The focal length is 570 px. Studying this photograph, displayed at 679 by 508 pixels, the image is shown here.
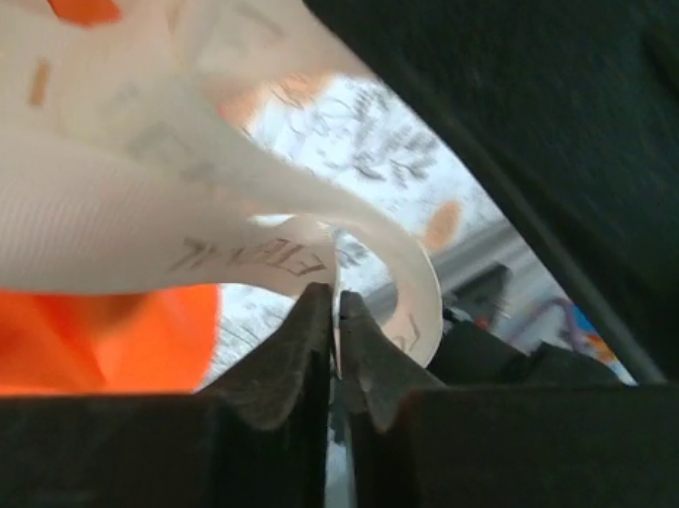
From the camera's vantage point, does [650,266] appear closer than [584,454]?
No

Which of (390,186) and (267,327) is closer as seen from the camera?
(267,327)

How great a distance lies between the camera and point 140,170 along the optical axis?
0.303 ft

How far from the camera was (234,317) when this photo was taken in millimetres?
270

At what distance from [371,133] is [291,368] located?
0.689ft

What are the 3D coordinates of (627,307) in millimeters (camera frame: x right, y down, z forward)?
(36, 7, 73)

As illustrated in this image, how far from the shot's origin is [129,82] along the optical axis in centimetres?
8.4

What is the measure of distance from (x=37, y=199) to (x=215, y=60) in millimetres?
36

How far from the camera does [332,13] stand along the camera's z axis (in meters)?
0.060

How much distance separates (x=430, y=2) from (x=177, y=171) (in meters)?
0.055

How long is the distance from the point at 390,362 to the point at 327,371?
0.034ft

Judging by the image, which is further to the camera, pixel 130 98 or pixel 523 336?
pixel 523 336

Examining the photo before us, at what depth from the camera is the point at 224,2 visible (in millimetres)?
70

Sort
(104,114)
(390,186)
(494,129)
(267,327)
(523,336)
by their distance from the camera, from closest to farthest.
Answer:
(494,129), (104,114), (267,327), (390,186), (523,336)

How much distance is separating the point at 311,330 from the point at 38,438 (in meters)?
0.078

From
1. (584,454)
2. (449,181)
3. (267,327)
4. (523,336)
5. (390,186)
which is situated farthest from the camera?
(523,336)

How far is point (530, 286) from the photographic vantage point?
0.557m

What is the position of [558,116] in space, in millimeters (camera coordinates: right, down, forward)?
(24, -15, 61)

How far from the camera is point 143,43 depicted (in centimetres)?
8.1

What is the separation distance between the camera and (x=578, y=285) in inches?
2.81

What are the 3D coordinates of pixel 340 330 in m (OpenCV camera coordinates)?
(0.000, 0.015, 0.111)

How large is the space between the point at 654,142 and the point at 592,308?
2.2 cm

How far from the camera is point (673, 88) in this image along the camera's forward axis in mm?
56
